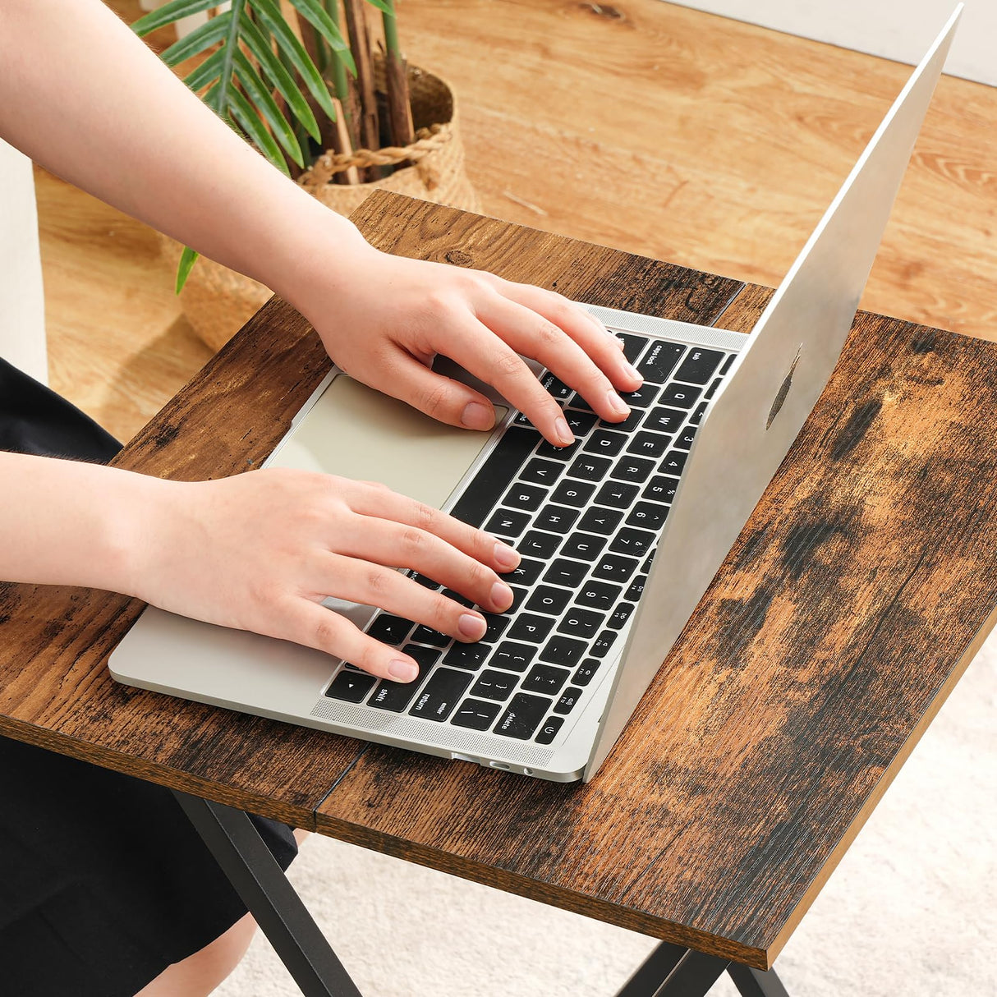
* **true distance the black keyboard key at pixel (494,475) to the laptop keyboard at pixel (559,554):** 0.061 m.
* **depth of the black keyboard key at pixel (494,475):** 0.921 m.
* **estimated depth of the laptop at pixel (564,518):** 0.894 m.
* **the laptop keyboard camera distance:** 0.879 m.
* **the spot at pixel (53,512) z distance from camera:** 0.887 m.
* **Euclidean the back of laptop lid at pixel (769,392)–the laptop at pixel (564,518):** 0.121 m.
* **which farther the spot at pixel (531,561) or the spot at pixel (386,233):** The spot at pixel (386,233).
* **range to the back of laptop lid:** 0.818 m.
